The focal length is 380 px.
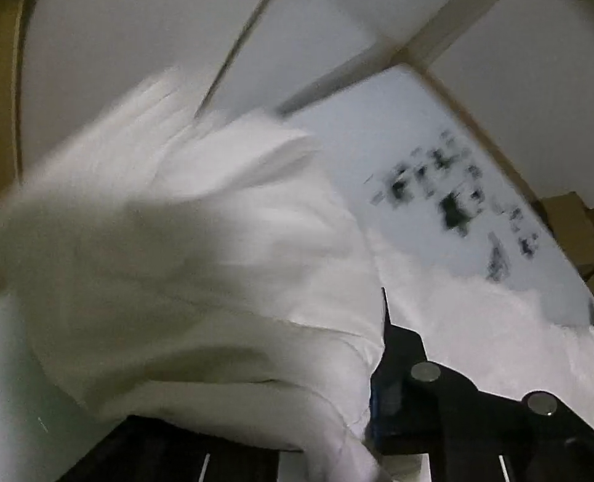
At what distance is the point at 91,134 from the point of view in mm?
116

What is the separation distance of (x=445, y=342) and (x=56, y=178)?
22.0 centimetres

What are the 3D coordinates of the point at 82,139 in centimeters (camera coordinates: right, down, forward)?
(-7.8, -3.3, 11.5)

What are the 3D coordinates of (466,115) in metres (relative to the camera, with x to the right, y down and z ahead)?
(0.762, -0.567, 1.511)

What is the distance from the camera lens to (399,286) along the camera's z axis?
0.224 meters

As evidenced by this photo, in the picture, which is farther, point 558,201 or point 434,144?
point 558,201

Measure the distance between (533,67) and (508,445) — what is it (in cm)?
174.0

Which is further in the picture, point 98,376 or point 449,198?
point 449,198

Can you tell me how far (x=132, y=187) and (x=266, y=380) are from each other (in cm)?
8.8

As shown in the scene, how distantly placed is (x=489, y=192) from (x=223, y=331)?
1.296ft

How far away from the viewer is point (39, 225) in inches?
4.22

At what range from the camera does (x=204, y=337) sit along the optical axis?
0.087m

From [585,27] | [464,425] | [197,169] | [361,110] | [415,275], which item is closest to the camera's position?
[464,425]

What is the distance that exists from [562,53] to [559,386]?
1578 millimetres

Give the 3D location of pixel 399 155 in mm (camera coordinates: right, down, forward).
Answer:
(91, -77, 321)

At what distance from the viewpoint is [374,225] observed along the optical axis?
246 mm

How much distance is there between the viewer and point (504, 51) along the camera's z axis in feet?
4.275

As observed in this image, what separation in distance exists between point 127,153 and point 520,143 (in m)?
1.788

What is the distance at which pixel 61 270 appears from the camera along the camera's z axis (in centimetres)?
10.9

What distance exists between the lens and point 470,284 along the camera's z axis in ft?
0.829

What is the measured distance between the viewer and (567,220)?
1.164 meters

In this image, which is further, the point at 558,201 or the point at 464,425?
the point at 558,201

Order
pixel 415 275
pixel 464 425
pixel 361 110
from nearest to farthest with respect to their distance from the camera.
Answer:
pixel 464 425 < pixel 415 275 < pixel 361 110
